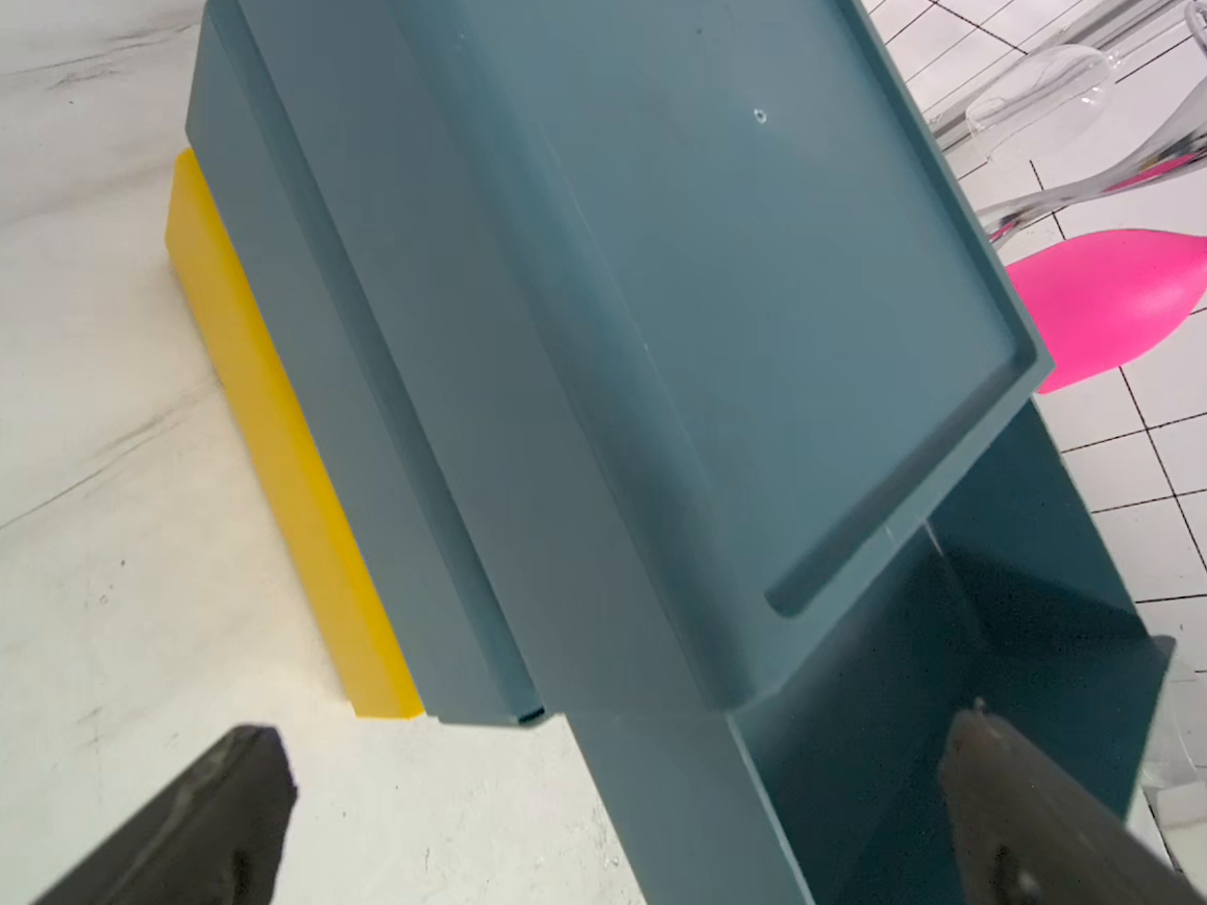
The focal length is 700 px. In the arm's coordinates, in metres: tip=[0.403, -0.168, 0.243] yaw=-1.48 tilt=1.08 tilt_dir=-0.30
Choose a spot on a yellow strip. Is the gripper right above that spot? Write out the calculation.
Yellow strip: pixel (294, 480)
Where the gripper would land: (237, 748)
Gap right in the picture ~ -0.009 m, after correcting for the viewing angle (in raw pixels, the point is right of the landing spot)
Gap up in the picture ~ 0.078 m
Picture right, in the arm's axes = (cos(yaw), sin(yaw)) = (cos(-1.48), sin(-1.48)) = (0.091, -0.996)
Picture up, in the arm's axes = (-sin(yaw), cos(yaw)) = (0.996, 0.091)
Move = gap right * picture right + gap up * picture up = -0.009 * (0.091, -0.996) + 0.078 * (0.996, 0.091) = (0.077, 0.016) m
New position = tip + move = (0.403, -0.168) + (0.077, 0.016) = (0.480, -0.152) m
Length of the move = sqrt(0.077**2 + 0.016**2) = 0.079 m
Lined up (within 0.02 m)? 0.079 >= 0.02, so no
